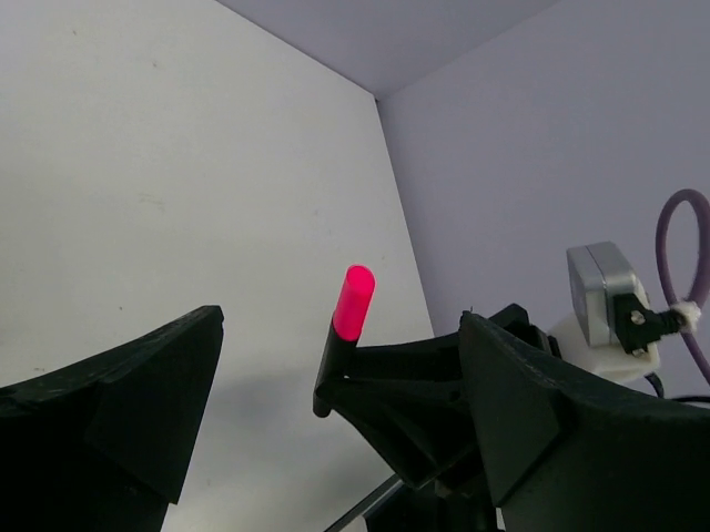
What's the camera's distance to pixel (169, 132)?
46.8 cm
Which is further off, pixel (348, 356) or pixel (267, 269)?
pixel (267, 269)
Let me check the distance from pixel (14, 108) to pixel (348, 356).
34.2 cm
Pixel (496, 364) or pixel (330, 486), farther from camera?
pixel (330, 486)
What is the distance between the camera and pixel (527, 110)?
79.8 cm
